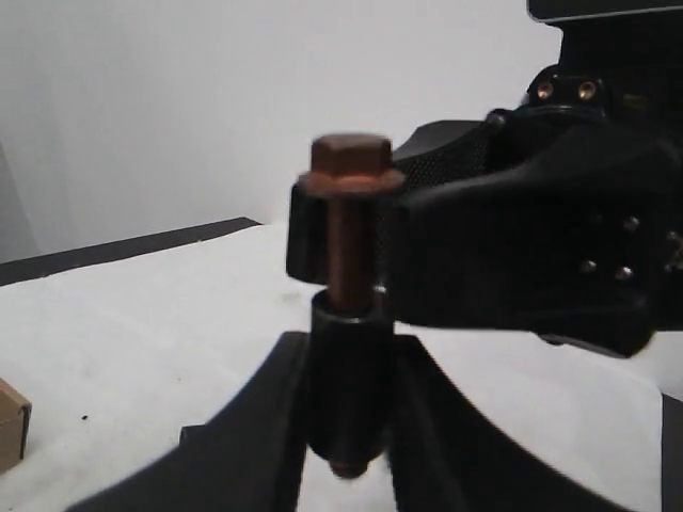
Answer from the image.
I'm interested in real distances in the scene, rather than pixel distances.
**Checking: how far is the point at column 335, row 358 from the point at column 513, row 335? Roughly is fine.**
25 inches

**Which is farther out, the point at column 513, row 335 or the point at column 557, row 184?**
the point at column 513, row 335

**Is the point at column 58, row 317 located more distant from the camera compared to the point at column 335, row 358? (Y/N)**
Y

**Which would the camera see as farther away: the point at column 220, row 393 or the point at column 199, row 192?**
the point at column 199, row 192

